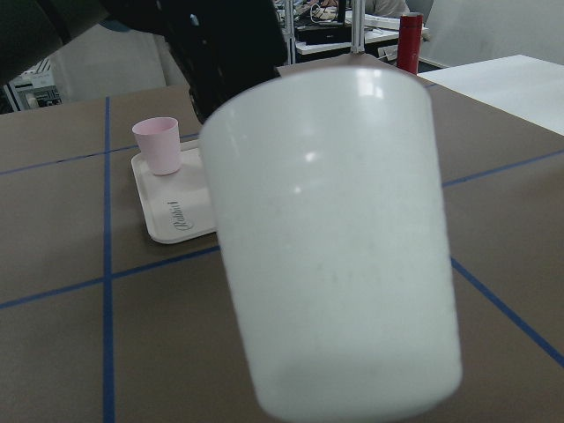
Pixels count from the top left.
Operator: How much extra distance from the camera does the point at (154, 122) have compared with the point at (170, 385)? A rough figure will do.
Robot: ~0.35 m
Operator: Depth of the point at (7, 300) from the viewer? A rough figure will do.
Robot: ~0.49 m
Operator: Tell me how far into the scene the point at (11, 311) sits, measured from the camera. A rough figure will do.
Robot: ~0.48 m
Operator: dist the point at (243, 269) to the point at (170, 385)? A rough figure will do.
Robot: ~0.30 m
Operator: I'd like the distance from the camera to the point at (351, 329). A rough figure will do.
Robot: ~0.12 m
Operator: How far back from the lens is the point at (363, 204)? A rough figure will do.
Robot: ~0.13 m
